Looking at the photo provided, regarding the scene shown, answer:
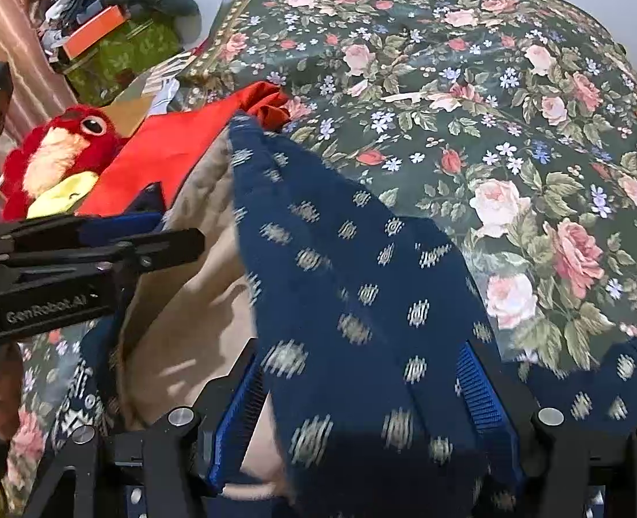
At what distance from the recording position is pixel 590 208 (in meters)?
0.211

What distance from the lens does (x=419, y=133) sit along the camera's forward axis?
0.892ft

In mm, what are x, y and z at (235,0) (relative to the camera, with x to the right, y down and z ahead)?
(-165, -461, 506)

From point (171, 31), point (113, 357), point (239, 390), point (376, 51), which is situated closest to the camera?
point (239, 390)

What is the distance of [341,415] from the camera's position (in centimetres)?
8.8

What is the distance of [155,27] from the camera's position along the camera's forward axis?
1272mm

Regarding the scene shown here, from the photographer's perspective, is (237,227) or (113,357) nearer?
(237,227)

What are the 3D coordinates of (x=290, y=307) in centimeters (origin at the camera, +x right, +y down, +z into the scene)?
(-0.9, 1.4, 10.7)

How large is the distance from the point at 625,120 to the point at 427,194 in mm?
310

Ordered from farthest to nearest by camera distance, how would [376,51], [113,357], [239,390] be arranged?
[376,51] > [113,357] > [239,390]

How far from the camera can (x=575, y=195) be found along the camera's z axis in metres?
0.217

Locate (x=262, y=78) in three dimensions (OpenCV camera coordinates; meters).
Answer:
(-0.086, -0.256, 0.458)

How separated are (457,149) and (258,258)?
19.9 cm

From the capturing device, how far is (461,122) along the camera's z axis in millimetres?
263

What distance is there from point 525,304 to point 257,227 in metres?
0.163

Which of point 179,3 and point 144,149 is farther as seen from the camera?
point 179,3

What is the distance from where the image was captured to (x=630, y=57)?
799 millimetres

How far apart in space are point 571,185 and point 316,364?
247mm

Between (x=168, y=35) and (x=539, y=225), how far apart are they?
1.798 meters

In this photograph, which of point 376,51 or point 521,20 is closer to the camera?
point 521,20

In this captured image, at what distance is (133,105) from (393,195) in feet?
2.682

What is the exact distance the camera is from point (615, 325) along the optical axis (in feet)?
0.568

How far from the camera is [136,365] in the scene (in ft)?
0.594
